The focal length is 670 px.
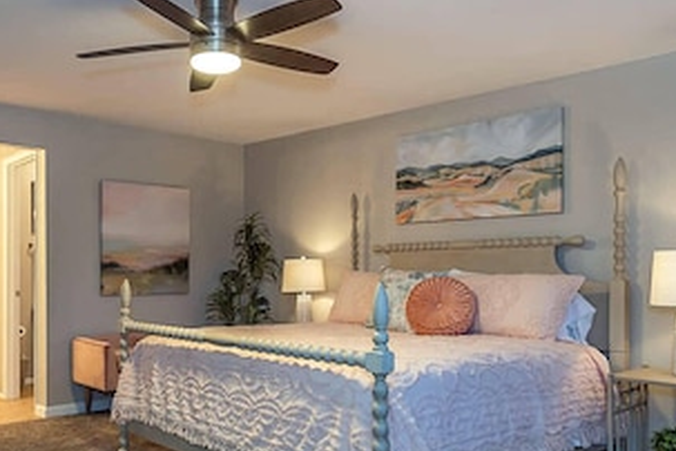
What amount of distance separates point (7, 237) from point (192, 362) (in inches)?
129

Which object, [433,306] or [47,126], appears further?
[47,126]

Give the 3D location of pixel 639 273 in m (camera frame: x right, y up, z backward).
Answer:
(1.68, -0.30, -4.08)

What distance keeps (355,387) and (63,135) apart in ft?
12.1

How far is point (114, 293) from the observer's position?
5.40 metres

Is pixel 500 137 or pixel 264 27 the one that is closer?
pixel 264 27

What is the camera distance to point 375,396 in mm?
2436

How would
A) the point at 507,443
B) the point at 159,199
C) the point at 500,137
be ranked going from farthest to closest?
1. the point at 159,199
2. the point at 500,137
3. the point at 507,443

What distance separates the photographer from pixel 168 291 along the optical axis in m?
5.75

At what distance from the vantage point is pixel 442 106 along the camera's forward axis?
197 inches

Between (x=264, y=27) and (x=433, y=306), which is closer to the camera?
(x=264, y=27)

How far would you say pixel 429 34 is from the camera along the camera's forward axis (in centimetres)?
365

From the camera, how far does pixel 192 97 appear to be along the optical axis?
4729mm

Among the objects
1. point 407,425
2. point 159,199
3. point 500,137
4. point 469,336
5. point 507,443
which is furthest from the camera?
point 159,199

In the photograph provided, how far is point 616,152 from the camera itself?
13.8ft

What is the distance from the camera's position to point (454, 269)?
15.4 feet

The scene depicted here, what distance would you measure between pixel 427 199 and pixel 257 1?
2.27 m

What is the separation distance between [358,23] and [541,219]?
72.5 inches

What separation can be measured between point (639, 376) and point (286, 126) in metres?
3.33

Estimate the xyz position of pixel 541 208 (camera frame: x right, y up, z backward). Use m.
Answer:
(1.24, 0.08, -4.47)

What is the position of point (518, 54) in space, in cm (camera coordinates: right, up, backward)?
(96, 91, -402)

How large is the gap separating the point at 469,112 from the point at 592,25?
1304 mm

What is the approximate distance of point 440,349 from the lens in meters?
3.24
